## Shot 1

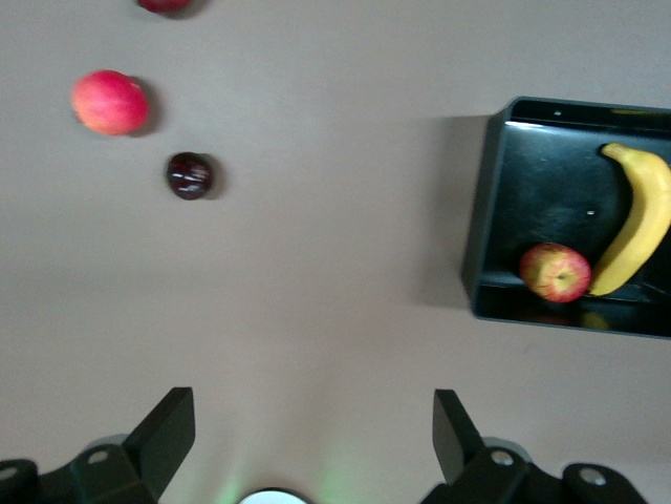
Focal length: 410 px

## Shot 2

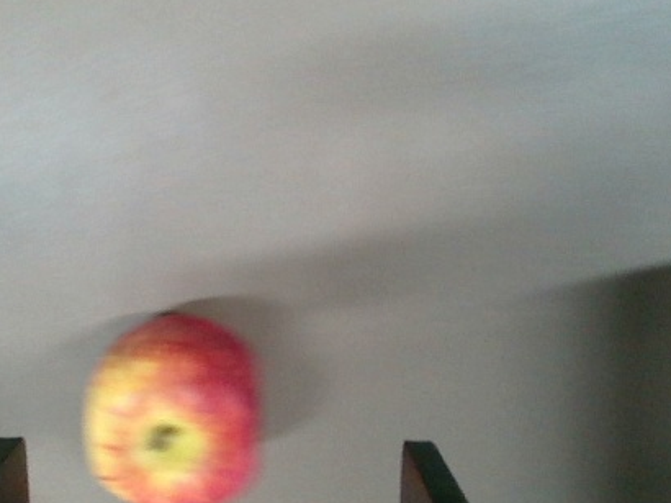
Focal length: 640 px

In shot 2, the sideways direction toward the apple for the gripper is left.
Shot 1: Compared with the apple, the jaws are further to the left in the image.
